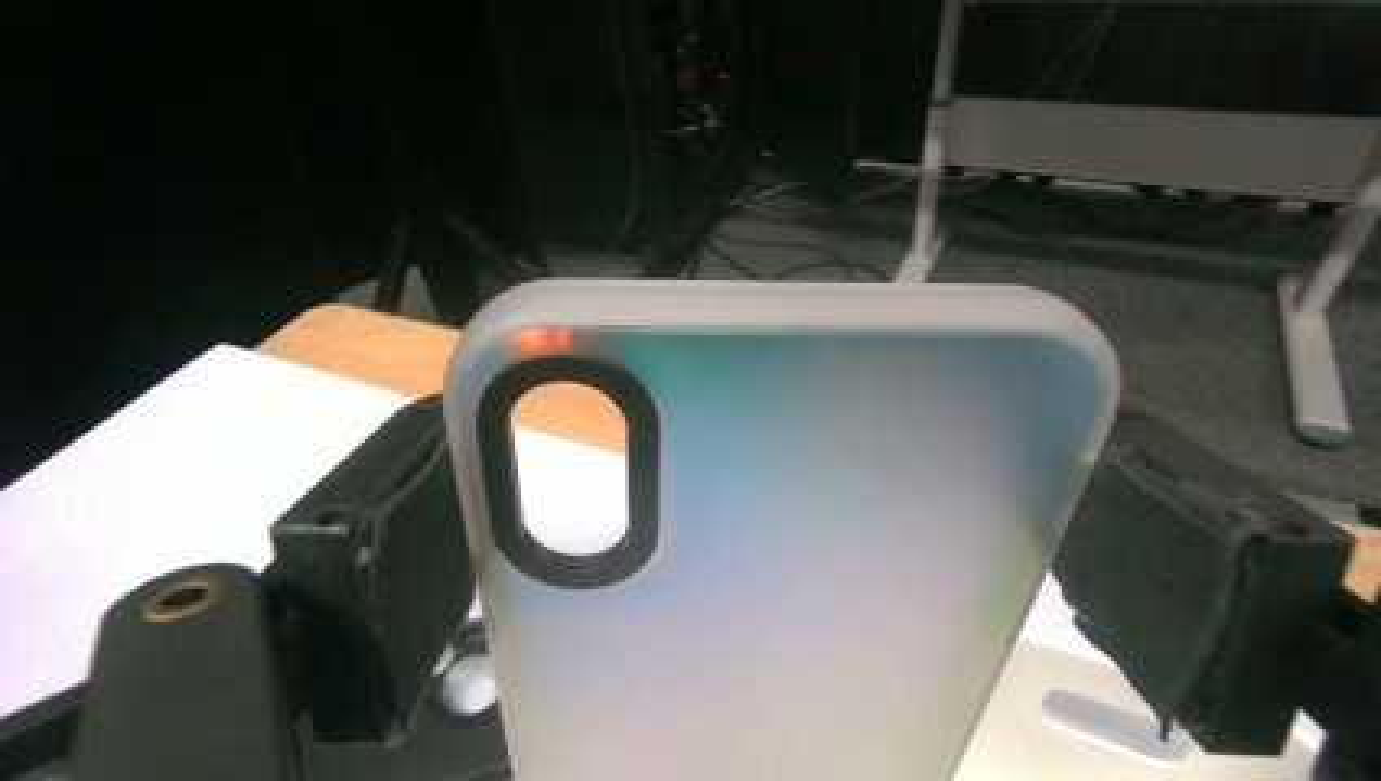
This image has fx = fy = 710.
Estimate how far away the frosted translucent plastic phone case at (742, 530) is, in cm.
7.8
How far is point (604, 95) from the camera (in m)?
1.409
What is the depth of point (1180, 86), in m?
1.508
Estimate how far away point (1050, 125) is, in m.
1.407
